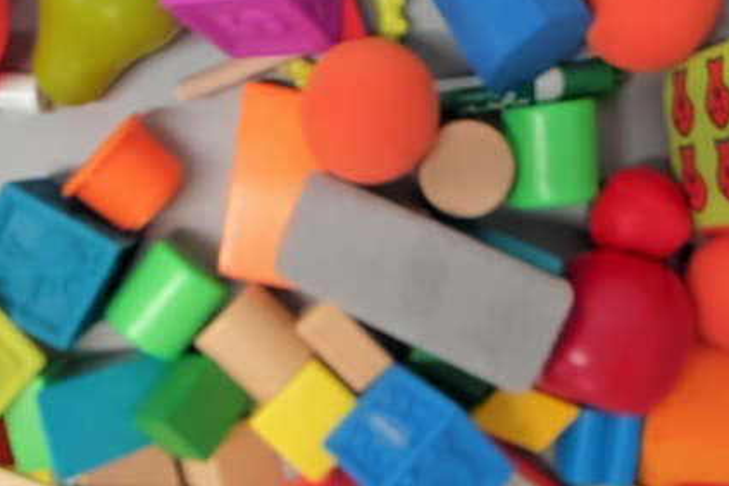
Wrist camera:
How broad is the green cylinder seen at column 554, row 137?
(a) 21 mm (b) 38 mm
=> b
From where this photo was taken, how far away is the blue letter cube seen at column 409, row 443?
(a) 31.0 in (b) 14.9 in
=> b
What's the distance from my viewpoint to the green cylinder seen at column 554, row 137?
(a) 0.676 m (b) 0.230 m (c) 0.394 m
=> c
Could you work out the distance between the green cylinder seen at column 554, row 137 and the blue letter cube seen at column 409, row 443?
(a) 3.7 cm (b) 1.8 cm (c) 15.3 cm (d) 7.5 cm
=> c
